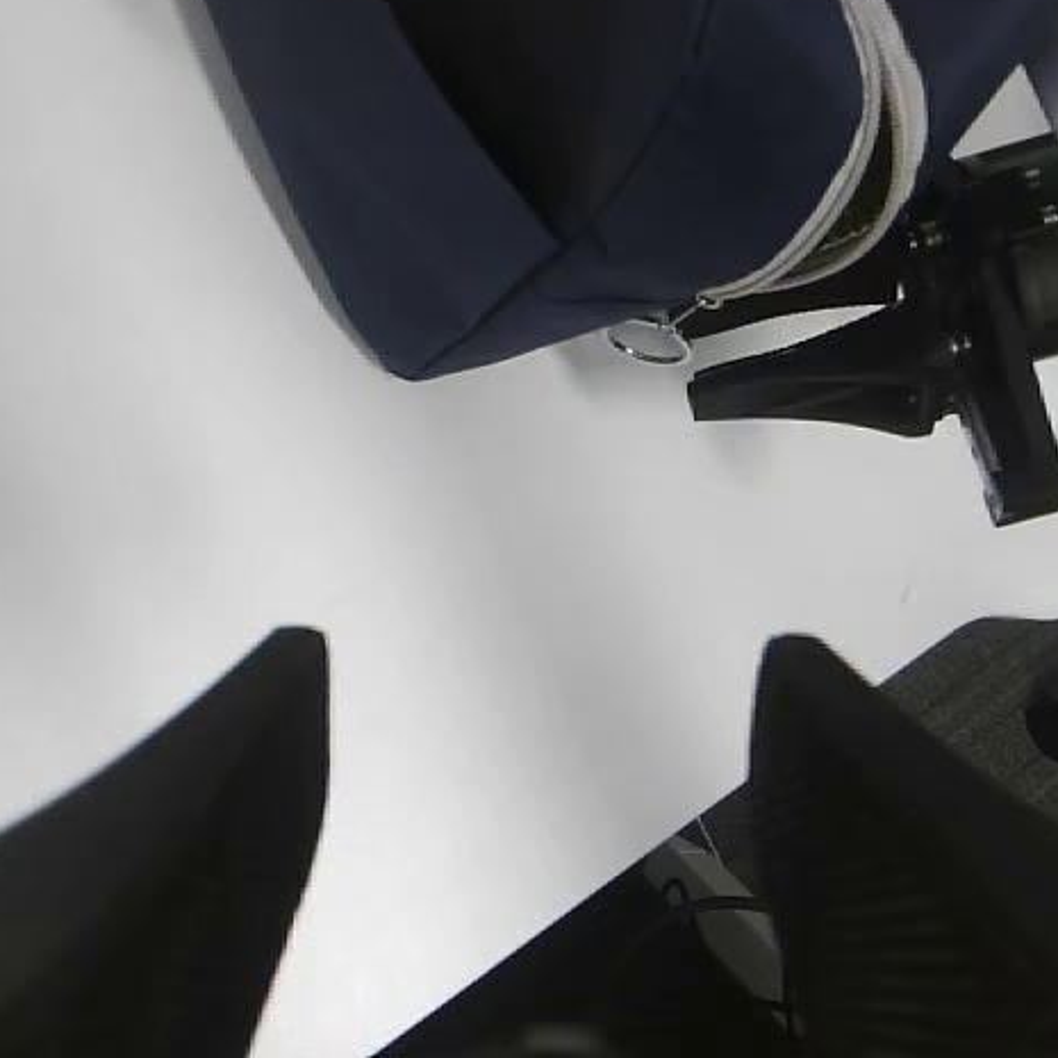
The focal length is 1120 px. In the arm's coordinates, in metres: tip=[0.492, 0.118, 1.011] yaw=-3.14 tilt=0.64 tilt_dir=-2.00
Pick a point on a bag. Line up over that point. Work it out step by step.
Bag: at (556, 124)
Spot straight below the gripper: (308, 727)
Gap right in the picture ≈ 0.031 m
Gap up in the picture ≈ 0.131 m
Picture right, in the arm's axes = (cos(yaw), sin(yaw)) = (cos(-3.14), sin(-3.14)) = (-1.000, -0.002)
Picture up, in the arm's axes = (-sin(yaw), cos(yaw)) = (0.002, -1.000)
Move = gap right × picture right + gap up × picture up = 0.031 × (-1.000, -0.002) + 0.131 × (0.002, -1.000) = (-0.031, -0.131) m
Goal = tip + move = (0.492, 0.118) + (-0.031, -0.131) = (0.461, -0.013) m
Distance to move = √((-0.031)² + (-0.131)²) = 0.135 m
Lined up before the move (within 0.02 m)? 0.135 ≥ 0.02, so no
